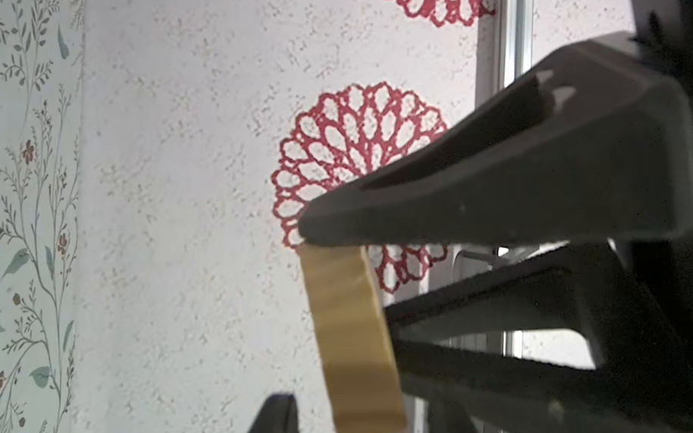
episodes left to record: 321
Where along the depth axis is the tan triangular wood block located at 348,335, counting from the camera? 4.3 inches.
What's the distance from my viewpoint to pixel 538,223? 3.4 inches.
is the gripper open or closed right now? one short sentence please the gripper is open, with a gap between its fingers.
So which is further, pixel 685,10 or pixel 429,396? Pixel 429,396.
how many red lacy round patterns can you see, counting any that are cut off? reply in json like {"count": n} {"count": 2}
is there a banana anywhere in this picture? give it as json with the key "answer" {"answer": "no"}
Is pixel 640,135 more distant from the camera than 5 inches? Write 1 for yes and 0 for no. 0
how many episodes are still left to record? 321 episodes
